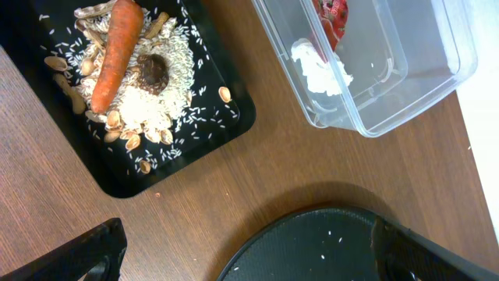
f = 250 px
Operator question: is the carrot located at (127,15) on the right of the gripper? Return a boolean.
false
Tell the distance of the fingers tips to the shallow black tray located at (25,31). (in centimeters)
31.9 centimeters
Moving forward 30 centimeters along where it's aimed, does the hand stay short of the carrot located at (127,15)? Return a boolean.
false
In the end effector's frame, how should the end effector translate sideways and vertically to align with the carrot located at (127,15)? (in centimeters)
left: 12.6 centimeters, up: 7.5 centimeters
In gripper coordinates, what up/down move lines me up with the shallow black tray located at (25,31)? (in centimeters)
up: 6.0 centimeters
